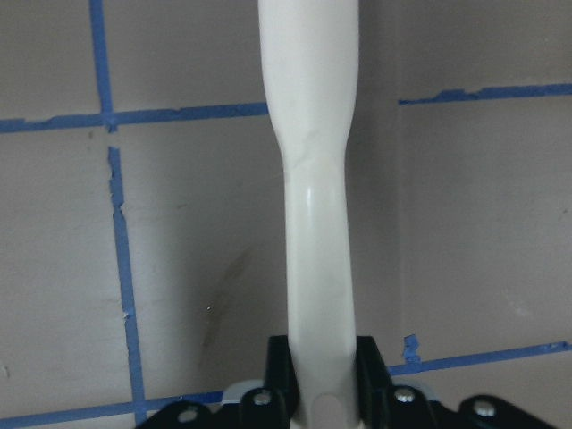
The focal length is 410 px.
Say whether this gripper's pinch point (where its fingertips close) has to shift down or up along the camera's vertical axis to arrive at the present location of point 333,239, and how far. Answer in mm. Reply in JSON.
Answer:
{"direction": "up", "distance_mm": 49}

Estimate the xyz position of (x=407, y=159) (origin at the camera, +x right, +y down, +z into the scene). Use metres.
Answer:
(0.102, -0.049, 0.358)

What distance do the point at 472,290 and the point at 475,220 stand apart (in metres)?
0.06

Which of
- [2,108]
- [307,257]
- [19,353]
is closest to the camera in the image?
[307,257]

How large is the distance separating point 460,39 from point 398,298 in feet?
0.75

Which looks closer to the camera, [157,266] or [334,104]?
[334,104]

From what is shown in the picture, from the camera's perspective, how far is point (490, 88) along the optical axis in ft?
1.18

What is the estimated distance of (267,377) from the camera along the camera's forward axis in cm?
12.9

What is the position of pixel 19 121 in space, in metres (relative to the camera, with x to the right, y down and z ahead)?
(-0.210, -0.074, 0.322)

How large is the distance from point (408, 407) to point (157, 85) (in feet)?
0.99

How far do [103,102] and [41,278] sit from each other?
0.15m

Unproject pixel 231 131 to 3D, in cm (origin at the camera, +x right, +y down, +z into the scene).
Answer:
(-4.6, -6.9, 34.0)

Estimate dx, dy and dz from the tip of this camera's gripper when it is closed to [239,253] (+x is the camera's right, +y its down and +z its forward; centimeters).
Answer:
(-5.3, -2.6, 19.1)

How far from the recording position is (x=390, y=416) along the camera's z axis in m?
0.10

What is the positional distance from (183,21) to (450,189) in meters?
0.26

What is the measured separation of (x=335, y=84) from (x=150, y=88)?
22.5 cm

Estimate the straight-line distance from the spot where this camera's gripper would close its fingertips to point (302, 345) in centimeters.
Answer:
2.4

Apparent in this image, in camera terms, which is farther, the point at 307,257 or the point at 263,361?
the point at 263,361

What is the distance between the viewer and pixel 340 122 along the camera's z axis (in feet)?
0.50

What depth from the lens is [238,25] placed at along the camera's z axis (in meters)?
0.33

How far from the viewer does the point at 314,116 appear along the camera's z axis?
0.15 metres

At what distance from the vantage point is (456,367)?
0.38m

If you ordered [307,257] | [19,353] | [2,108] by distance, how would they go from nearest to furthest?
[307,257] → [2,108] → [19,353]

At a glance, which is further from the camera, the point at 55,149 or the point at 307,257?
the point at 55,149

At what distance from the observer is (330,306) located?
0.14 metres

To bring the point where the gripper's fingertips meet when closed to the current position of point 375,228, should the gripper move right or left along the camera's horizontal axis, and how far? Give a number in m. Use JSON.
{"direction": "right", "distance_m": 0.064}

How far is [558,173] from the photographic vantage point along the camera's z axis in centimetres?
37.4
